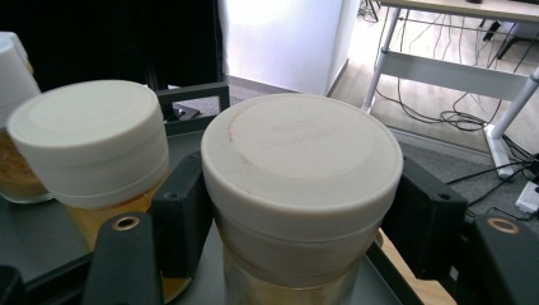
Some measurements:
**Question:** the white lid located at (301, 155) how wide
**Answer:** 2.0 inches

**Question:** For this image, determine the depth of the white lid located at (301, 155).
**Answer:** 2.9 inches

